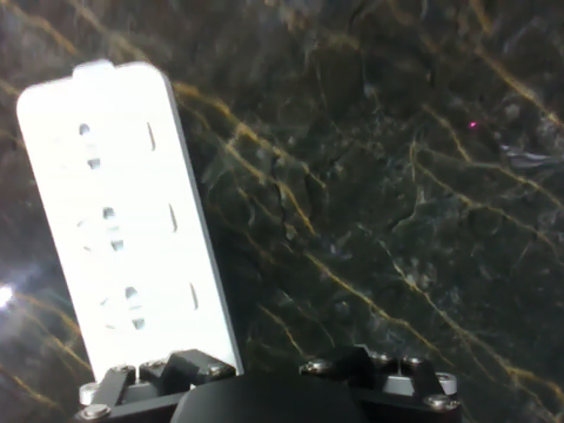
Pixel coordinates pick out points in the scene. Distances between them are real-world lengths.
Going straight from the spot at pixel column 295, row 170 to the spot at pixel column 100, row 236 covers 4.3 inches.
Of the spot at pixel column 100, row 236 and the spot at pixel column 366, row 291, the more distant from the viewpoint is the spot at pixel column 366, row 291.
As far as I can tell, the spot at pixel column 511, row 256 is 12.4 inches from the camera.
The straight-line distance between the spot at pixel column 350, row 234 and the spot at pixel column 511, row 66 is 5.1 inches.
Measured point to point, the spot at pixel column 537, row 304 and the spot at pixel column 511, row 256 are 1.3 inches apart.
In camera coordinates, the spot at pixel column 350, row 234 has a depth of 12.1 inches.
